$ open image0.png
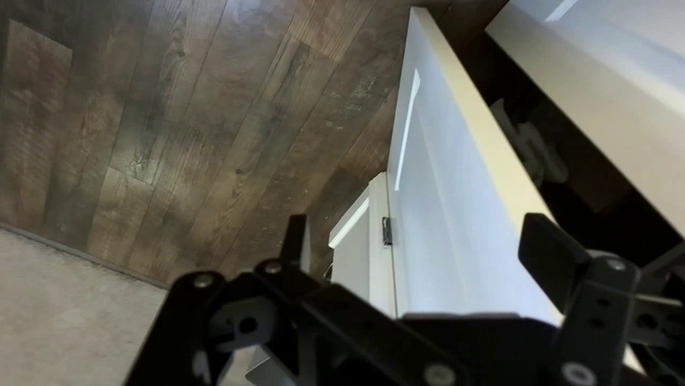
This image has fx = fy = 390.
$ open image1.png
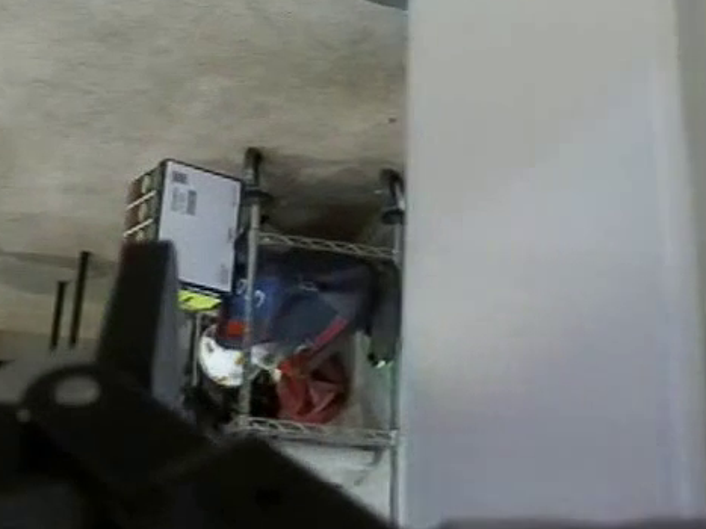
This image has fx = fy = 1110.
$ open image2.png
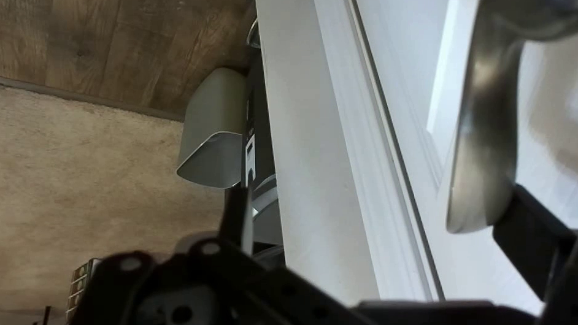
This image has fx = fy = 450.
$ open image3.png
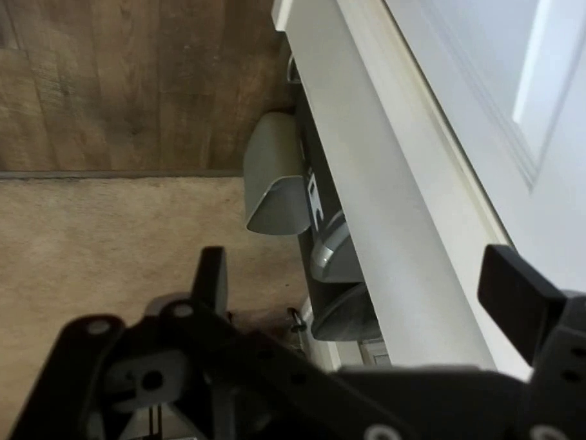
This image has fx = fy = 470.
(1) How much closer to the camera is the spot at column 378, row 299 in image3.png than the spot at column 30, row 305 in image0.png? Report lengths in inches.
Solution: 36.1 inches
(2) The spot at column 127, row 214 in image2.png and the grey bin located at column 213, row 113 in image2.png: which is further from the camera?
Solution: the spot at column 127, row 214 in image2.png
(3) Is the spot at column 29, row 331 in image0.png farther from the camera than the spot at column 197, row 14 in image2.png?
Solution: yes
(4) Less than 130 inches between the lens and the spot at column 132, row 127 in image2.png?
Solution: yes
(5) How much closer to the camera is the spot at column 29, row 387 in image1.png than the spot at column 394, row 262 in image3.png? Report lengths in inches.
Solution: 21.4 inches
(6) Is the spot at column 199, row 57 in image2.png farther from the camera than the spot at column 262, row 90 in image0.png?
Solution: yes
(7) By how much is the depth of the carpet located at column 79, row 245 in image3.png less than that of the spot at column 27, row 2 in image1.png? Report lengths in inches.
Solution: 13.8 inches
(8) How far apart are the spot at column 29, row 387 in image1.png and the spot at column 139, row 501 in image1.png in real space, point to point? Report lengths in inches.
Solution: about 1.0 inches
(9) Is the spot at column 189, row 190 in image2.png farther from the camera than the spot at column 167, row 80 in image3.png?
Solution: yes
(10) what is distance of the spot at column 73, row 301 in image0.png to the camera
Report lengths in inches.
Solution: about 63.1 inches
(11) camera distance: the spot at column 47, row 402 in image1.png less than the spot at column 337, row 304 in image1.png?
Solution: yes
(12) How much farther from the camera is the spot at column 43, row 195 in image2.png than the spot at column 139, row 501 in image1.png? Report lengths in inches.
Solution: 69.2 inches
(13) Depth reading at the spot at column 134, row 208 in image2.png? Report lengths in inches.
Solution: about 80.0 inches
